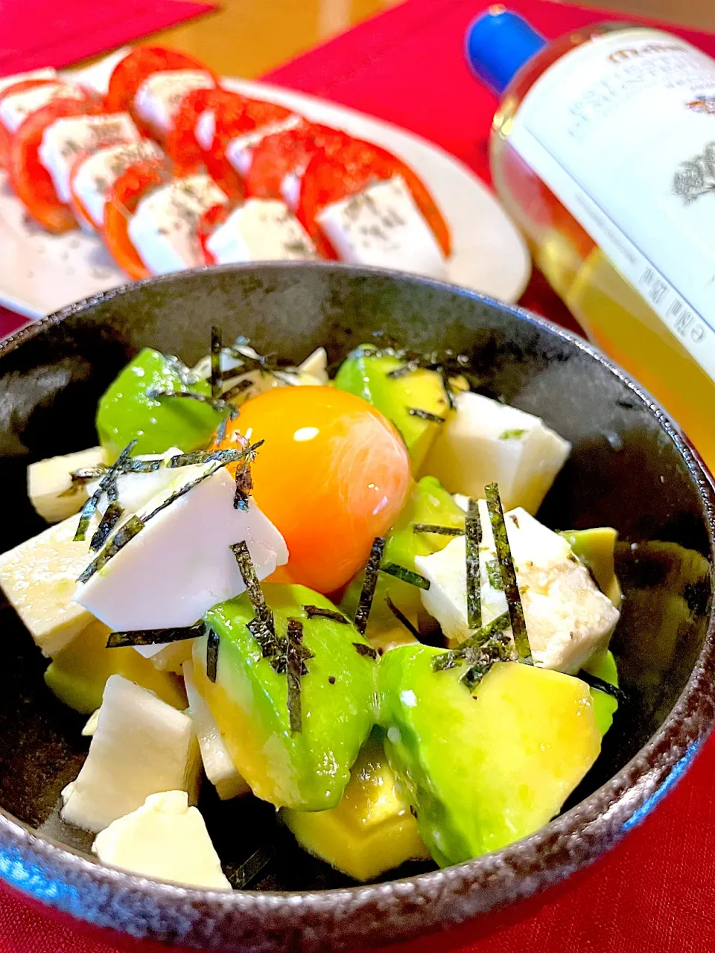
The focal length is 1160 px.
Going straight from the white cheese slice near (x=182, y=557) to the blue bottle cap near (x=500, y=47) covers 29 cm.
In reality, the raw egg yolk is 4 cm wide.
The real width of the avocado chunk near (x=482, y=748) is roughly 4 cm.
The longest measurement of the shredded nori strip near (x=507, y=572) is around 3 cm.
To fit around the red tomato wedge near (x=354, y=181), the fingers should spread 5 cm.
